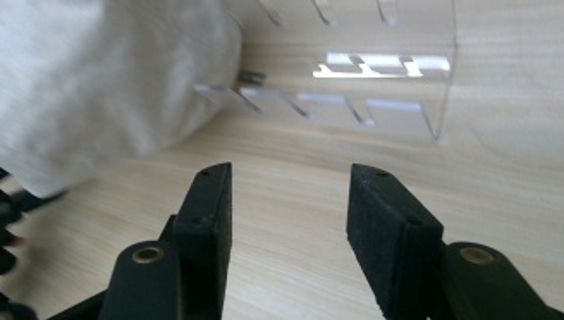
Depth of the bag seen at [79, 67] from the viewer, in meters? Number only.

0.209

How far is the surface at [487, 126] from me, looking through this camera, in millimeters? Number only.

231

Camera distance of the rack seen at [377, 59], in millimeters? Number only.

268

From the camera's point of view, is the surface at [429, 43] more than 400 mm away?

no

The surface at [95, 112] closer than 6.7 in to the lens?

no

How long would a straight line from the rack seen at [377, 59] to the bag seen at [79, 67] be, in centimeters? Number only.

19.3

